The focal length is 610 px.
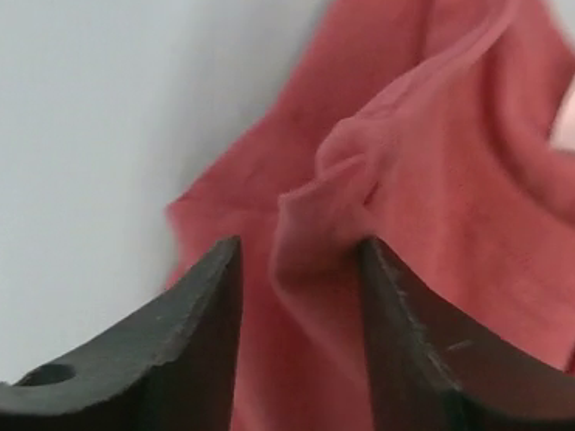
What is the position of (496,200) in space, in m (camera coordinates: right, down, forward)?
(0.069, -0.005, 0.198)

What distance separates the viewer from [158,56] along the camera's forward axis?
216mm

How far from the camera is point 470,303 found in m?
0.194

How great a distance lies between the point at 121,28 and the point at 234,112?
50 mm

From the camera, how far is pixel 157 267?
0.200 meters

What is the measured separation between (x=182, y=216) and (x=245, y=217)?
0.021m

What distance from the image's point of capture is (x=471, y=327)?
89 millimetres

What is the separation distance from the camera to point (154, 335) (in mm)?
86

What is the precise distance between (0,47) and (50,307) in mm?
91

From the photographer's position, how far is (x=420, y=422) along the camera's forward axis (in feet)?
0.238

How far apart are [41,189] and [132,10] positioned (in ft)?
0.234

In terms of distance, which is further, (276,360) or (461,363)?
(276,360)

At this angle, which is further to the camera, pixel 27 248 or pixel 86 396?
pixel 27 248

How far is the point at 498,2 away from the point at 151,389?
0.180m

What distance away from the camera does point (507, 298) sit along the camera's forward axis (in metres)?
0.193

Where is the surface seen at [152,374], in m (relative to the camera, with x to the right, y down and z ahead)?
(-0.016, 0.019, 0.070)

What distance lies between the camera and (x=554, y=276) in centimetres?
19.2

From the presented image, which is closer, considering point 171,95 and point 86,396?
point 86,396

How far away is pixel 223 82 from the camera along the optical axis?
0.709 feet

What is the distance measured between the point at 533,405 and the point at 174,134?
0.171 metres

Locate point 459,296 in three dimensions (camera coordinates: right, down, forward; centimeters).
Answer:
(5.6, 2.6, 19.5)
